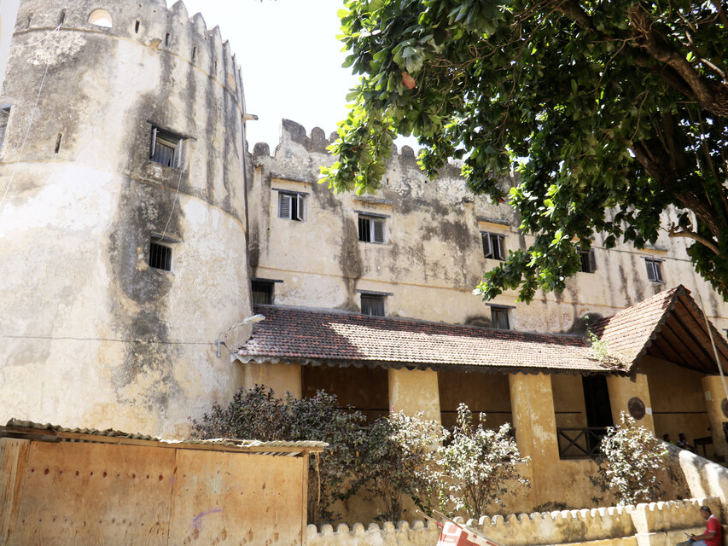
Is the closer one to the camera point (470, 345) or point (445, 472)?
point (445, 472)

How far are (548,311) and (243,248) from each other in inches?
397

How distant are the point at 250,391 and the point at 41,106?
720 cm

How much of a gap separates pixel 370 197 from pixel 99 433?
1234 cm

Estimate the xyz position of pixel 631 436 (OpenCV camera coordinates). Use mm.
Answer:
(5954, 3642, 13411)

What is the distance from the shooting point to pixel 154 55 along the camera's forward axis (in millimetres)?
13945

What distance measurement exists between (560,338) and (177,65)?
42.8 feet

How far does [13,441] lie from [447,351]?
9.93 m

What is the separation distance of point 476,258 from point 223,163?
8.47 meters

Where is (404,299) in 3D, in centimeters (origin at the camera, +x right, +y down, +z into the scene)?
(116, 77, 1742)

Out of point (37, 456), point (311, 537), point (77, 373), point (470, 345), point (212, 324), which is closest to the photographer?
point (37, 456)

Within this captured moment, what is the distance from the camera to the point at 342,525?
9.24 m

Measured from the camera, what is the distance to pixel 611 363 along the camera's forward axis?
1542 cm

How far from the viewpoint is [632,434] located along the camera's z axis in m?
13.1

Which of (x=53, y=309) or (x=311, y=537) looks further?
(x=53, y=309)

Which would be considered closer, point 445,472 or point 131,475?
point 131,475

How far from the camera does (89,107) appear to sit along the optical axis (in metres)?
12.8

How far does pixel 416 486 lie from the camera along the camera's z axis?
11138mm

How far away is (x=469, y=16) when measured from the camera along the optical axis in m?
5.56

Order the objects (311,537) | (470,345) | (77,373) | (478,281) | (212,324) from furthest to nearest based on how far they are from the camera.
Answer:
(478,281) > (470,345) > (212,324) > (77,373) > (311,537)

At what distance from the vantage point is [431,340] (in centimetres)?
1541

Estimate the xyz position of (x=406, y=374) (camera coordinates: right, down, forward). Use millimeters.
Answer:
(995, 2372, 14107)

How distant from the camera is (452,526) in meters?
8.30
